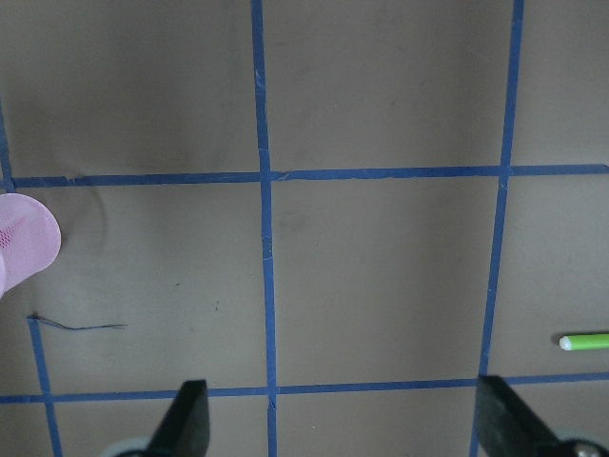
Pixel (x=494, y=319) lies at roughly 48.3 centimetres from the camera.
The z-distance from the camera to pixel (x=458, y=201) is 44.7 centimetres.
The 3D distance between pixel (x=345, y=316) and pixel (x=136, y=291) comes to 22.0 centimetres.
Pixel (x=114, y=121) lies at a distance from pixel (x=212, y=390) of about 30.0 centimetres.
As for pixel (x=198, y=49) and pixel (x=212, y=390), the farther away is pixel (x=212, y=390).
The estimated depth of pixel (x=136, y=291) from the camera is 45.7 centimetres.
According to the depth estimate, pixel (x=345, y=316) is 47.5 centimetres from the camera.
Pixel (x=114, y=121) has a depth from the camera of 41.4 centimetres.
